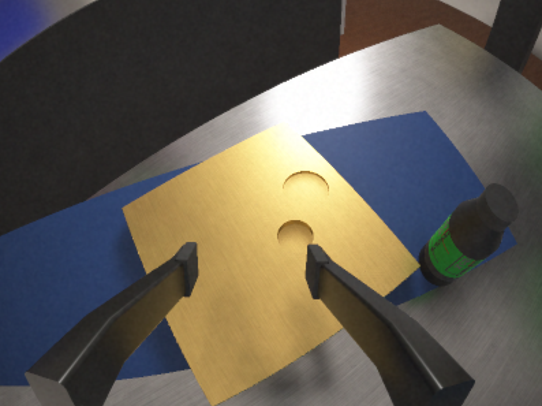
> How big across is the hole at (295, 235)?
around 3.1 centimeters
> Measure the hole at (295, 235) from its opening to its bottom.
around 0.7 centimeters
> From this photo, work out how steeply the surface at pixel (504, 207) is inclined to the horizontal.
around 0°
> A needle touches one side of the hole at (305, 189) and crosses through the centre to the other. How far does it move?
around 4.4 centimeters
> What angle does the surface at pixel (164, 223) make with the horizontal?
around 0°
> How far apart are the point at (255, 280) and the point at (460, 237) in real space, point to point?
around 16.0 centimeters
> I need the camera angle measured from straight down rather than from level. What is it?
around 33°
